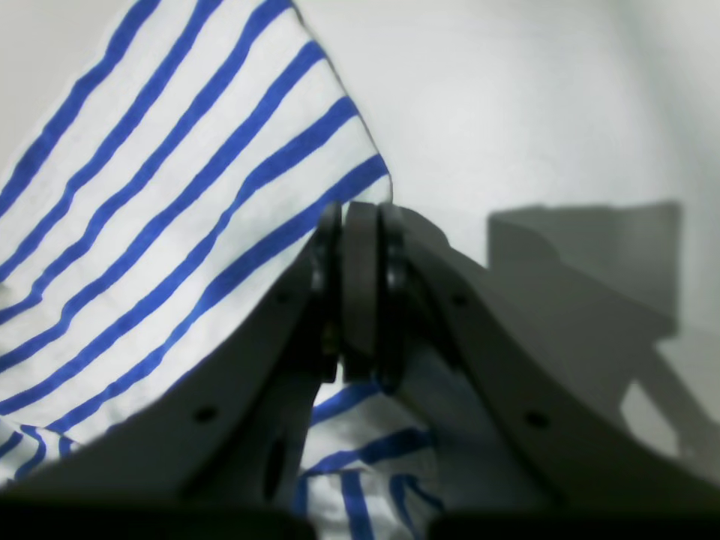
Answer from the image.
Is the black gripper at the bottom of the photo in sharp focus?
No, the gripper looks blurry.
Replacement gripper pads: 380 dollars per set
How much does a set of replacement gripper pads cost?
380 dollars
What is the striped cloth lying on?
A plain, pale surface
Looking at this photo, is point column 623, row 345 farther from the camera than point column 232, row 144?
No
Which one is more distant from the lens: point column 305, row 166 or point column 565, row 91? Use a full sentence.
For point column 305, row 166 versus point column 565, row 91, the deeper object is point column 305, row 166.
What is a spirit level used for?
It is used to check whether a surface is level or upright.
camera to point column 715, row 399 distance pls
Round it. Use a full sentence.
As far as I can tell, point column 715, row 399 is 0.11 m from the camera.
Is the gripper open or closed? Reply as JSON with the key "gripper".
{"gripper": "closed"}
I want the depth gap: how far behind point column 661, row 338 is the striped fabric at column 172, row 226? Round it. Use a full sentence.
The additional distance from the camera to the striped fabric at column 172, row 226, beyond point column 661, row 338, is 0.05 m.
